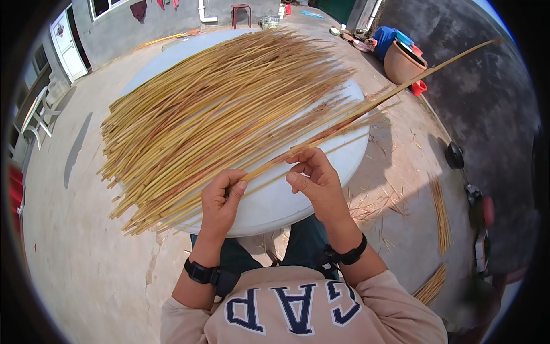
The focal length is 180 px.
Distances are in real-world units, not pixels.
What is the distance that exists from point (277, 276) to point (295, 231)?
20.7 centimetres

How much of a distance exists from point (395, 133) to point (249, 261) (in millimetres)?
1885

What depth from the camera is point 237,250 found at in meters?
0.528

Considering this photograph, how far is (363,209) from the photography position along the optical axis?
3.637 ft

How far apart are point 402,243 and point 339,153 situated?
3.938ft

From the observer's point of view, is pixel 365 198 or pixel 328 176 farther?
pixel 365 198

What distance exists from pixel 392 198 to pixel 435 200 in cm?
71.2

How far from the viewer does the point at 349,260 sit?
0.897ft

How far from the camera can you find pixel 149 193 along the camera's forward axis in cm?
29.6

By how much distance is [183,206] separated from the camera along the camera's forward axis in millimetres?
304

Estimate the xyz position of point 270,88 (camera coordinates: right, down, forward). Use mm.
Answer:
(-16, -224, 452)

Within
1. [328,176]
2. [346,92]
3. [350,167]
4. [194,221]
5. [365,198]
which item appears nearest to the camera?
[328,176]

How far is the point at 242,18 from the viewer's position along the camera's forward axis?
2.139 m

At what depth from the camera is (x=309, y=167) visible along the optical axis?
0.961ft

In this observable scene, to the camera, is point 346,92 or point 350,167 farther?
point 346,92

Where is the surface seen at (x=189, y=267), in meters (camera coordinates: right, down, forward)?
(-0.152, 0.172, 0.249)

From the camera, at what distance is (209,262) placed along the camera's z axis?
0.829ft

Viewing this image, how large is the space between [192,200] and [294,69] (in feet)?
1.586

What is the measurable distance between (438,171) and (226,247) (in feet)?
7.975

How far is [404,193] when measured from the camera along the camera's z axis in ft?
4.094

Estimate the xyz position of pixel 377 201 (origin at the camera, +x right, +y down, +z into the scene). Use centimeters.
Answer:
(76.2, 23.9, 115.6)

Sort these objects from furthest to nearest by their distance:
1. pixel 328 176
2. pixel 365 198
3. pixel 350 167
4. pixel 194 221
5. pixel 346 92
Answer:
1. pixel 365 198
2. pixel 346 92
3. pixel 350 167
4. pixel 194 221
5. pixel 328 176

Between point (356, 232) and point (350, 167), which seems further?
point (350, 167)
